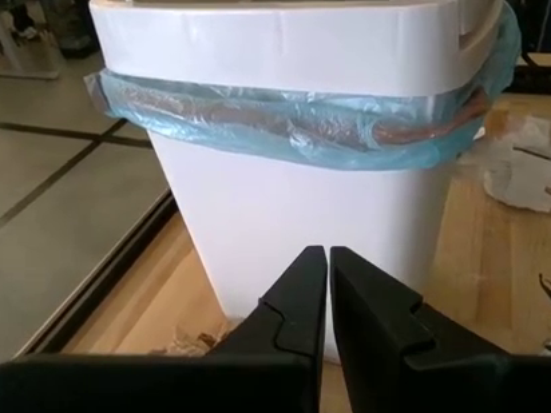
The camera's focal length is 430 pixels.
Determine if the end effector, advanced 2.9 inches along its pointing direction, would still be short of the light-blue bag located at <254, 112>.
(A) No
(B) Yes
B
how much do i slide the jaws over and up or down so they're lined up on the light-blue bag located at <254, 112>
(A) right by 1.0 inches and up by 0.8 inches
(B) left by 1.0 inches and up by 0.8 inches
B
